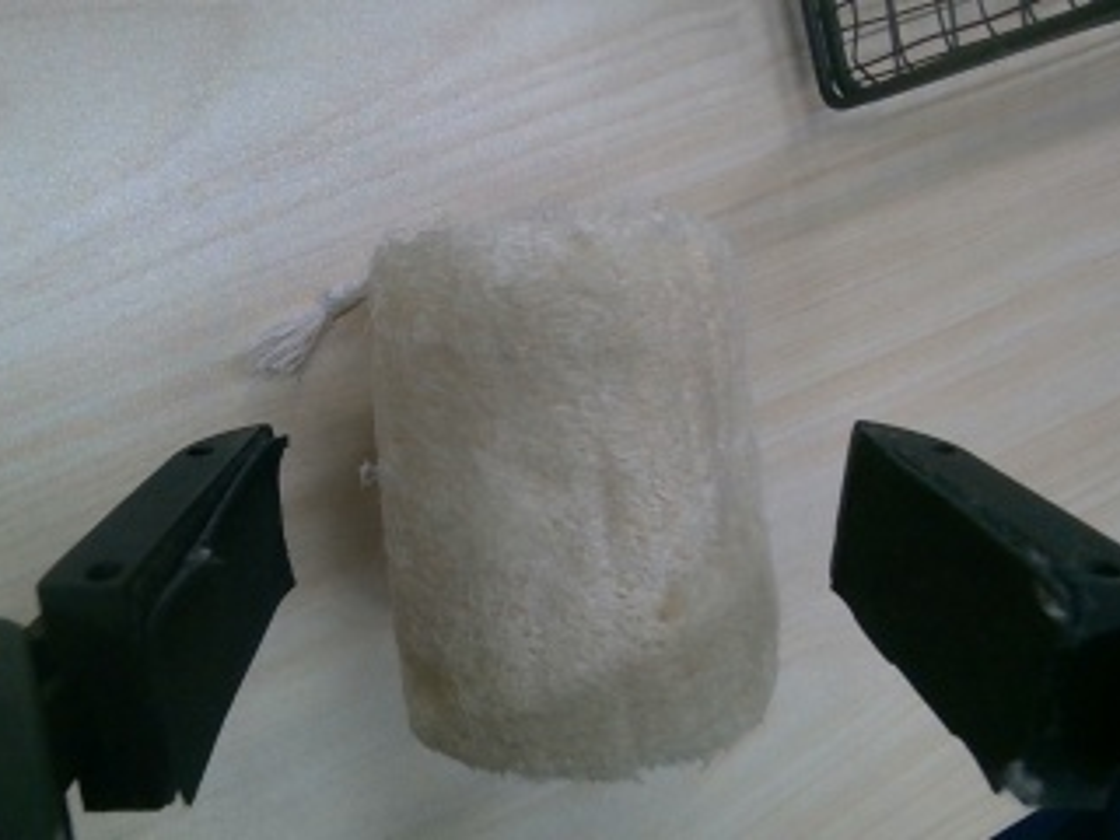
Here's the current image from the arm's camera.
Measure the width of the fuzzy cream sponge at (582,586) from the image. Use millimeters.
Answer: I'd say 55mm.
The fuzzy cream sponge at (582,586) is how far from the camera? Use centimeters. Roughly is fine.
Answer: The camera is 10cm from the fuzzy cream sponge at (582,586).
